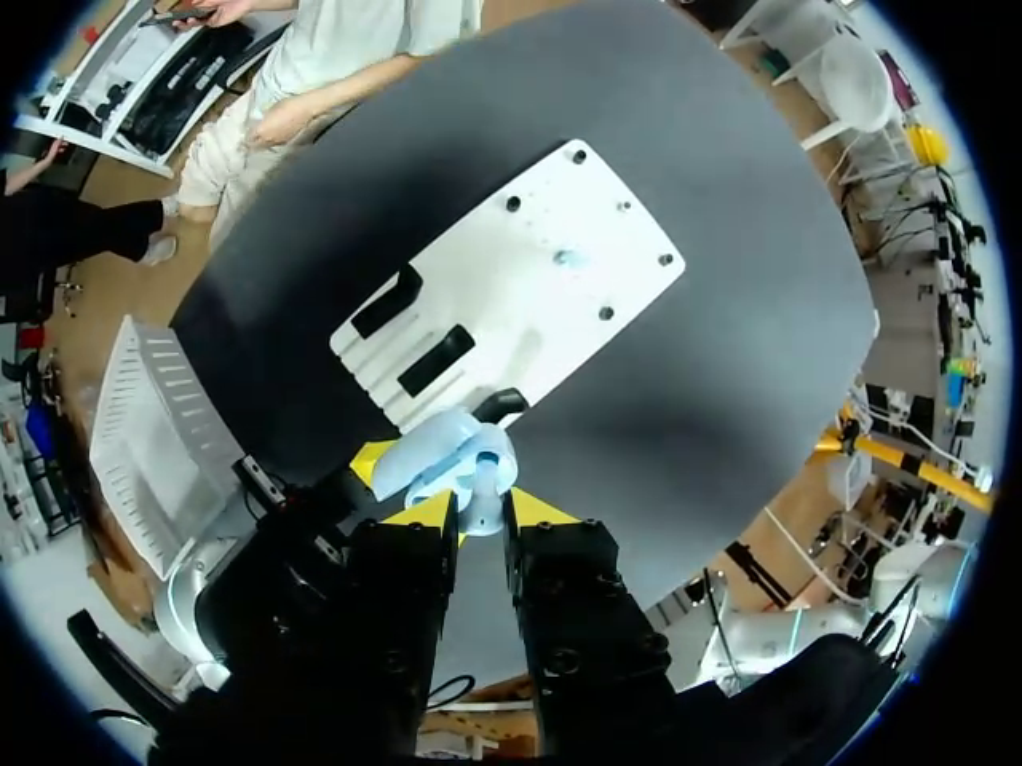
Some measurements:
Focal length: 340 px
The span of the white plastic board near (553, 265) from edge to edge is 15.8 cm.
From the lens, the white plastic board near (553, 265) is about 27.0 cm away.
